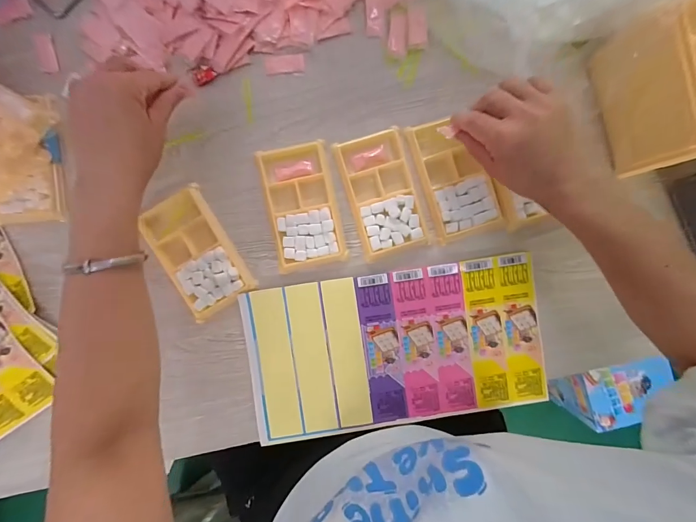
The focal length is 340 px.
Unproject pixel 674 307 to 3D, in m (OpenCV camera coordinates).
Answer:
(0.279, 0.040, 0.287)

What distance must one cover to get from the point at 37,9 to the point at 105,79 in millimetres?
222

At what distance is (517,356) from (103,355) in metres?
0.404

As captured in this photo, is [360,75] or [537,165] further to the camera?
[360,75]

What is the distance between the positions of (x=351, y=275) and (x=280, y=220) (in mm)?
100

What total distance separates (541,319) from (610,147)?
0.785 feet

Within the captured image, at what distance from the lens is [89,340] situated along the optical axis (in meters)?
0.257

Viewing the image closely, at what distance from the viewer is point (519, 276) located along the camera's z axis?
388 millimetres

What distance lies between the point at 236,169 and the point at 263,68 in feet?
0.382

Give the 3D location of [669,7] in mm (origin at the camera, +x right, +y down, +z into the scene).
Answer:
(279, -220, 292)

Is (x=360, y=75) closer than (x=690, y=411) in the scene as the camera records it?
No

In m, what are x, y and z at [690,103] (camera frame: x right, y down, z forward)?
(0.301, -0.138, 0.295)

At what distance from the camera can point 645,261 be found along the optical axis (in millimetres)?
290

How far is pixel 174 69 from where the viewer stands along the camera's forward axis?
14.96 inches

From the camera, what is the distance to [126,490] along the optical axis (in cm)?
25.3

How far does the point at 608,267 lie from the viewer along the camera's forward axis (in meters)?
0.316

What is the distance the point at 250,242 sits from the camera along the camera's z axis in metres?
0.389

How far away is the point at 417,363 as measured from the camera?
0.389 m

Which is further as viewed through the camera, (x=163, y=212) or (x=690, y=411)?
(x=163, y=212)

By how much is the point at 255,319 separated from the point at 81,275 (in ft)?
0.543

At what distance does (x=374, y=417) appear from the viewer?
38.9cm
